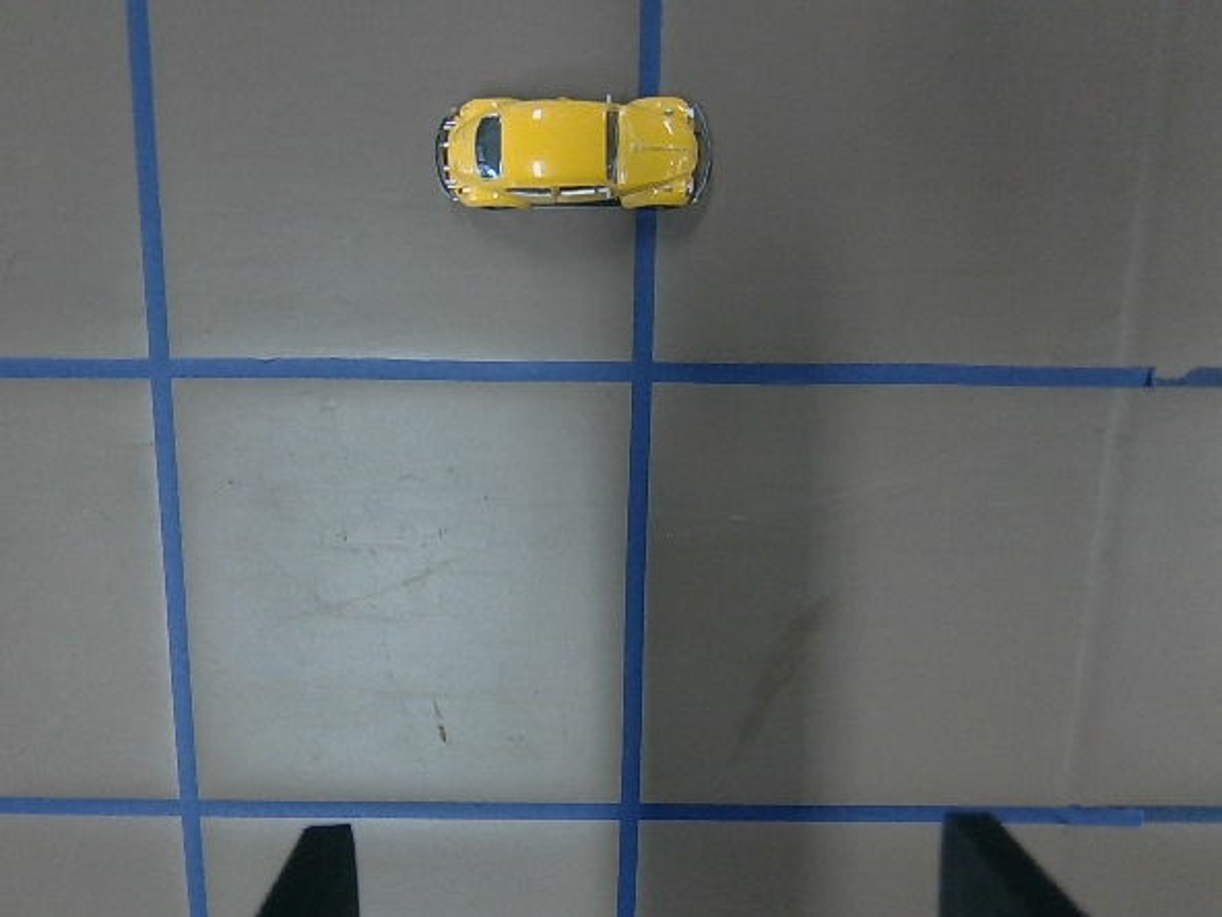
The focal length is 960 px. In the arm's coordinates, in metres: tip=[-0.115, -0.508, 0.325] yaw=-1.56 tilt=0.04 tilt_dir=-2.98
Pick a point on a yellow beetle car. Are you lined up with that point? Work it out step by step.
Yellow beetle car: pixel (508, 153)
Spot straight below the gripper: (592, 514)
Gap right in the picture ~ -0.035 m
Gap up in the picture ~ 0.168 m
Picture right, in the arm's axes = (cos(yaw), sin(yaw)) = (cos(-1.56), sin(-1.56)) = (0.011, -1.000)
Picture up, in the arm's axes = (-sin(yaw), cos(yaw)) = (1.000, 0.011)
Move = gap right * picture right + gap up * picture up = -0.035 * (0.011, -1.000) + 0.168 * (1.000, 0.011) = (0.168, 0.037) m
Target = tip + move = (-0.115, -0.508) + (0.168, 0.037) = (0.053, -0.471) m
Length of the move = sqrt(0.168**2 + 0.037**2) = 0.172 m
Lined up (within 0.02 m)? 0.172 >= 0.02, so no
